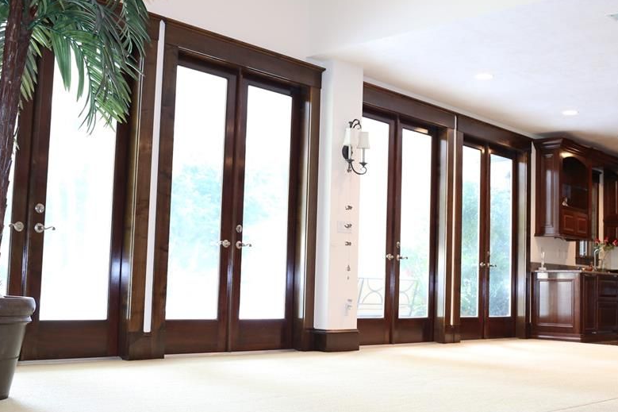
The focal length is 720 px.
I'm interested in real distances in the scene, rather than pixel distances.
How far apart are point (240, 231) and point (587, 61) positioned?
3.29 metres

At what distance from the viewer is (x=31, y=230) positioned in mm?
4643

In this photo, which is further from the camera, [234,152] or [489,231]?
[489,231]

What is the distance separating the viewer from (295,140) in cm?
636

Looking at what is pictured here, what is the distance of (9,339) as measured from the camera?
3.21 metres

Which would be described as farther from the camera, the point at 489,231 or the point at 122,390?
the point at 489,231

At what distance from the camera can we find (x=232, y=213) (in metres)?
5.77

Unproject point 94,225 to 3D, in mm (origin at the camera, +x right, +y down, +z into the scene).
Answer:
(-1488, 132, 4978)

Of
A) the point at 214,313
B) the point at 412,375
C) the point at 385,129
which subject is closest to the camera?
the point at 412,375

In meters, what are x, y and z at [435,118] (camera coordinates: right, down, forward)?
(1.33, -0.92, 7.61)

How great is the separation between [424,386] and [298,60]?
10.6 ft

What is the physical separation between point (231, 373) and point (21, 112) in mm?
2141

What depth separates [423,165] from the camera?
764cm

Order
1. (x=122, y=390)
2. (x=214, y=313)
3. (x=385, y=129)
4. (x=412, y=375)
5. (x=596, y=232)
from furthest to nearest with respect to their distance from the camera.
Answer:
(x=596, y=232), (x=385, y=129), (x=214, y=313), (x=412, y=375), (x=122, y=390)

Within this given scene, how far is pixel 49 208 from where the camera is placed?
4760 millimetres

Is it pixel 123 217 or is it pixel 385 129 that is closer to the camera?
pixel 123 217

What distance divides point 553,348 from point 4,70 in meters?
5.99

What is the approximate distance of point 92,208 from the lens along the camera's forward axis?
498 centimetres

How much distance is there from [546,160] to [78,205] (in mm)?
6145

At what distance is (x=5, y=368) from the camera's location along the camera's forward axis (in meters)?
3.22

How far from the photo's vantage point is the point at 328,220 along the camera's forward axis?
624 cm

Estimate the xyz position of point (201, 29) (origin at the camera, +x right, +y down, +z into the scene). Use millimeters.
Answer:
(-822, -1342, 5518)

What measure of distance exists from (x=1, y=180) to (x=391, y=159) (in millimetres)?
4571
